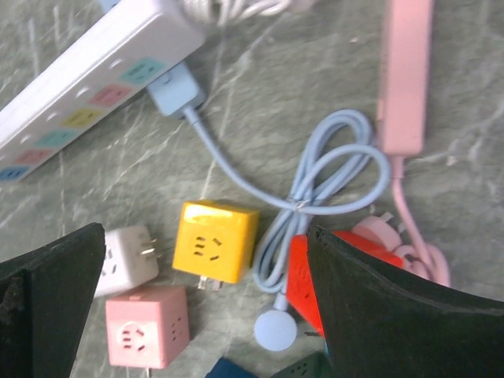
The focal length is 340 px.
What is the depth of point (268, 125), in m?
0.33
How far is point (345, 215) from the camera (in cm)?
30.8
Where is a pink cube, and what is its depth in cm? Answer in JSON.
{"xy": [147, 311], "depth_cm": 30.1}
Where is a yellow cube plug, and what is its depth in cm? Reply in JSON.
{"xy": [216, 224], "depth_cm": 28.2}
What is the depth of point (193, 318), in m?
0.35
